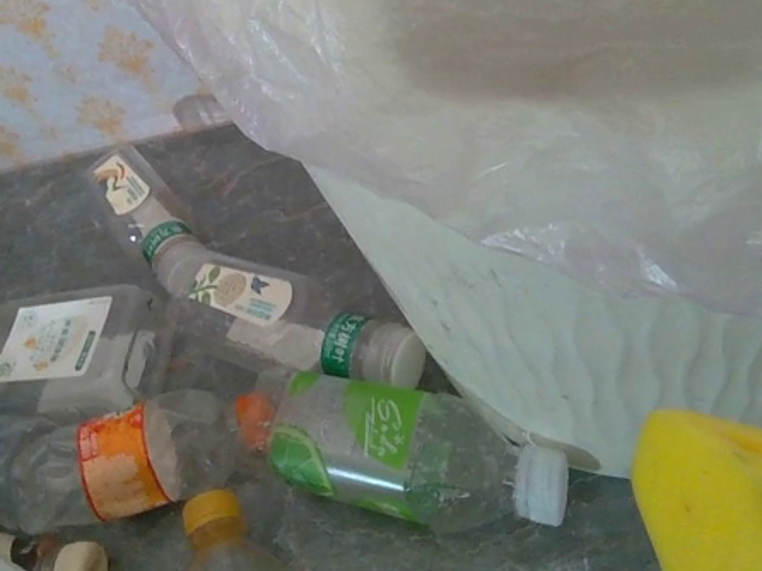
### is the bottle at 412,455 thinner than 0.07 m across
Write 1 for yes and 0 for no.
1

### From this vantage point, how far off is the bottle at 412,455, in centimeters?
30.7 cm.

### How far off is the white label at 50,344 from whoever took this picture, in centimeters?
Somewhere near 45.9 cm.

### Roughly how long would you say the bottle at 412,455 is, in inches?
My estimate is 7.1 in.

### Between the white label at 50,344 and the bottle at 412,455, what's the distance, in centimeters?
Around 27.1 cm.

